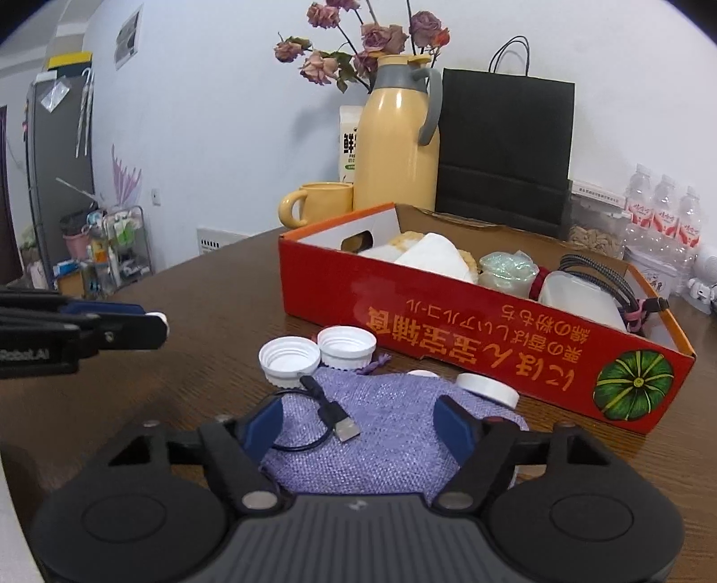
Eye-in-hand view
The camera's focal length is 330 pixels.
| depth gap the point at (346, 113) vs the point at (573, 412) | 0.356 m |
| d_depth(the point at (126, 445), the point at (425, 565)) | 0.028 m |
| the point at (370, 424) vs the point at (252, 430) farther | the point at (370, 424) |
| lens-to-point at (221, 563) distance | 0.037 m |
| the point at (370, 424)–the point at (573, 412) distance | 0.145 m |
